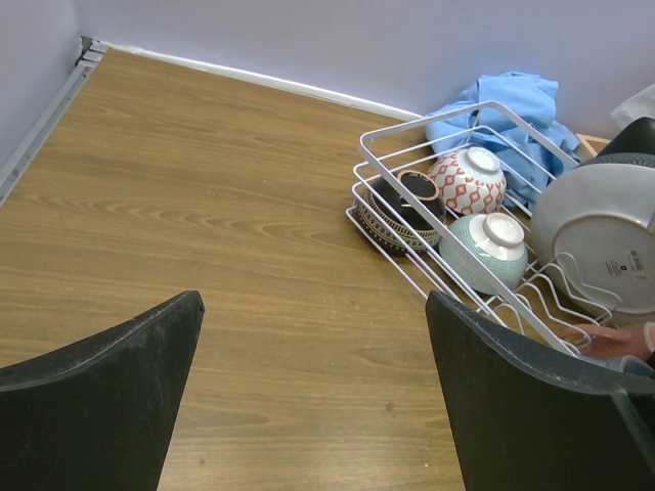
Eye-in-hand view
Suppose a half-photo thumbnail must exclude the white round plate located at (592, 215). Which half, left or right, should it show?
left
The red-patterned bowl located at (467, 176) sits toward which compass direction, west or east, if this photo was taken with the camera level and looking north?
east
